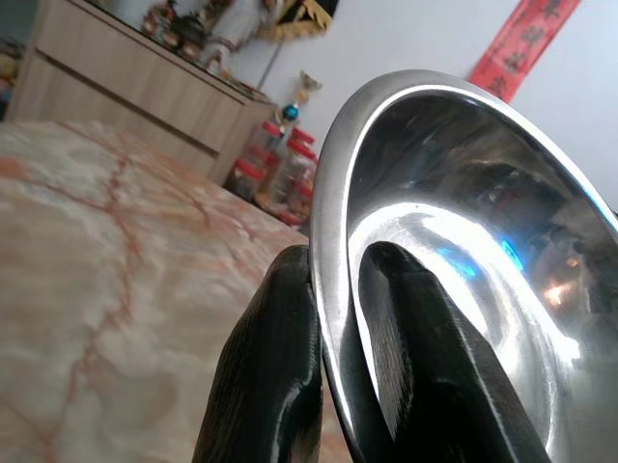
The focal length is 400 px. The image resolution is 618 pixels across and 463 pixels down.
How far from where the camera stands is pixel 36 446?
0.751 ft

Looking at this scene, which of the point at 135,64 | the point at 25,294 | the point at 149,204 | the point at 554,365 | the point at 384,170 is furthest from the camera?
the point at 135,64

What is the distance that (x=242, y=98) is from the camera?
1.061m

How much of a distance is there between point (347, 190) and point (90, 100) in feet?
4.040

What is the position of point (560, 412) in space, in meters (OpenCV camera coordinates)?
(0.101, 0.073, 0.159)

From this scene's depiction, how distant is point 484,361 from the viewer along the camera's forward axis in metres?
0.062

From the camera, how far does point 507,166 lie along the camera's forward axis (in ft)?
0.565

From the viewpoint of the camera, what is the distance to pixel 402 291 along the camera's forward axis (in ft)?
0.235

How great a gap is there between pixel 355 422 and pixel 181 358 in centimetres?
32.0

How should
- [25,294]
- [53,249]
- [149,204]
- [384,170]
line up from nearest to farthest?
[384,170] < [25,294] < [53,249] < [149,204]

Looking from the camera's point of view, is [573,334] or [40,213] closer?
[573,334]

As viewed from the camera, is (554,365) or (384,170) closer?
(384,170)

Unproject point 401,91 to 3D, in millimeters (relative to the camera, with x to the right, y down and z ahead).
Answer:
(27, -43, 120)

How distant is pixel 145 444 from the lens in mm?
263

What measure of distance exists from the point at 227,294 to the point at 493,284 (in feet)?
1.183

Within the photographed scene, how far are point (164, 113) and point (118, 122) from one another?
0.460 feet

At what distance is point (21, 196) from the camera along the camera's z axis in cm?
43.2

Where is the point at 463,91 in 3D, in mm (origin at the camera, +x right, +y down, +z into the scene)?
(54, -51, 141)

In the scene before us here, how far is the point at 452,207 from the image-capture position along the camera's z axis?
17.7cm

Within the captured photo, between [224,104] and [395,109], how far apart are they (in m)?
1.034

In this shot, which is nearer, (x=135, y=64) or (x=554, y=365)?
(x=554, y=365)

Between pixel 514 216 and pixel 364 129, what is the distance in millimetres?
115

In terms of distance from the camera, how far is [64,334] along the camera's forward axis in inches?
11.97
